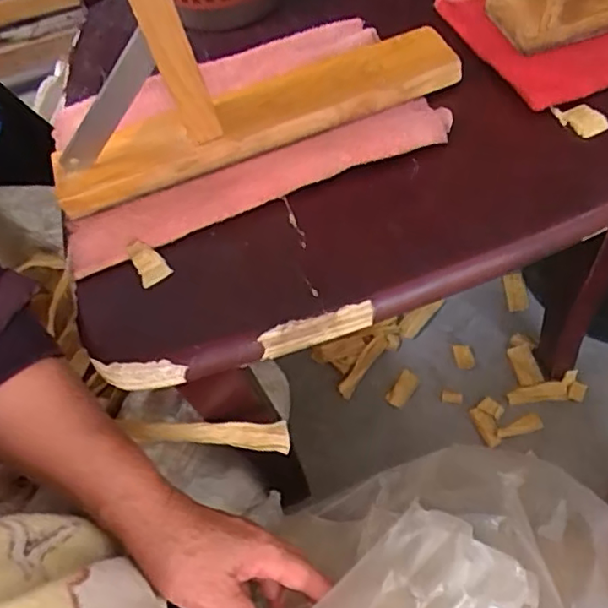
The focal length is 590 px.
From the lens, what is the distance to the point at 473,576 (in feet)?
1.14

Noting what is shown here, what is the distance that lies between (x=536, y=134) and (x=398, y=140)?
9.3 centimetres

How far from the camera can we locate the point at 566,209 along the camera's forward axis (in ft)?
1.05

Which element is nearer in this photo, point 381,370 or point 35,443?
point 35,443

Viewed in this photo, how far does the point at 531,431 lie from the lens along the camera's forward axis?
68.6 centimetres

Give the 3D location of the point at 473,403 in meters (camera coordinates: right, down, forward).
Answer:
(0.209, 0.121, 0.715)

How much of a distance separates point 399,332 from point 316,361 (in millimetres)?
116

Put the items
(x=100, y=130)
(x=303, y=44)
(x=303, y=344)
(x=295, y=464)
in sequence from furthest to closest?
1. (x=295, y=464)
2. (x=303, y=44)
3. (x=100, y=130)
4. (x=303, y=344)

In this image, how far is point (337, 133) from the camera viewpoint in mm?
372

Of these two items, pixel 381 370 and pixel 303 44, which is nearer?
pixel 303 44

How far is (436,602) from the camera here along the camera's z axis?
0.35 m

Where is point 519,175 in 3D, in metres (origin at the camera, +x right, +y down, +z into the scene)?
(0.132, -0.079, 0.344)

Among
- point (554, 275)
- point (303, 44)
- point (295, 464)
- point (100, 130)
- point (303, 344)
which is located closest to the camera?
point (303, 344)

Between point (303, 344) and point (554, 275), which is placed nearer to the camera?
point (303, 344)

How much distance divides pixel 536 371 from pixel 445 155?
0.45 metres

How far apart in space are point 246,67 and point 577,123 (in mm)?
238

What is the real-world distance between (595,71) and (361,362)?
1.562ft

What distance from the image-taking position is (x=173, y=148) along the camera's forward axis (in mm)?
369

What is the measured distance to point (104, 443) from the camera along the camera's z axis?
0.38 meters

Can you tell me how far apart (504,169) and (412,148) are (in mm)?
58

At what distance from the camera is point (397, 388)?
744mm

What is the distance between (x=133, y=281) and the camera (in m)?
0.35

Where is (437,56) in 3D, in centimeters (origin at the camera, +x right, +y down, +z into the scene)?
(8.8, -16.3, 37.1)
